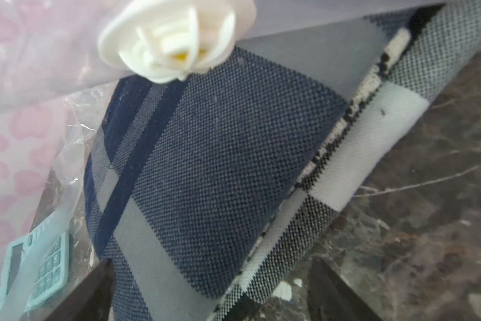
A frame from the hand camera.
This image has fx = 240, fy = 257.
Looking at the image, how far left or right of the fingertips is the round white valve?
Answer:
0.3 inches to the left
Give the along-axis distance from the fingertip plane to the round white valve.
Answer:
1.1 inches
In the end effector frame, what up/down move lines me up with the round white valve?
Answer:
3.0 inches up
